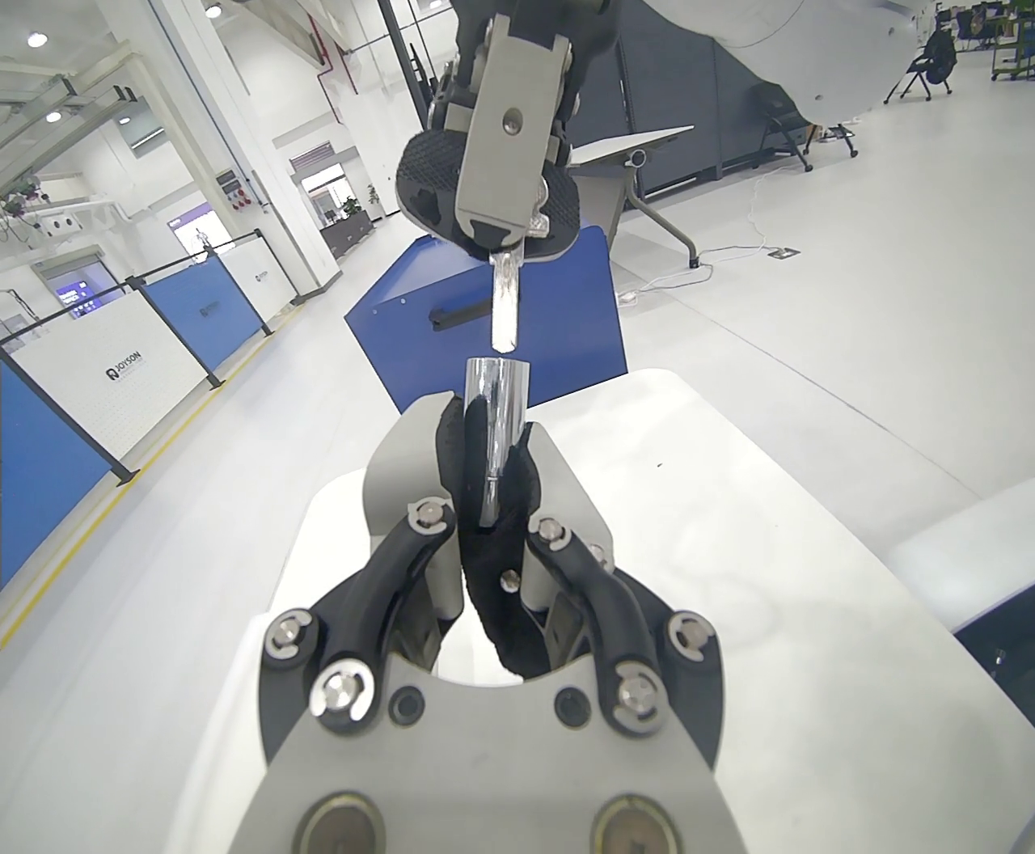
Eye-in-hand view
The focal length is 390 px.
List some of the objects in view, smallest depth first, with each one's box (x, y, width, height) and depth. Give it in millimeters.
1. blue box: [345, 226, 282, 186]; 607 mm
2. white folding table: [570, 125, 128, 143]; 2158 mm
3. white barrier panel: [15, 292, 190, 165]; 2877 mm
4. black office chair: [750, 82, 109, 90]; 3269 mm
5. blue barrier panel: [146, 258, 114, 113]; 3957 mm
6. white barrier panel: [219, 238, 78, 83]; 4998 mm

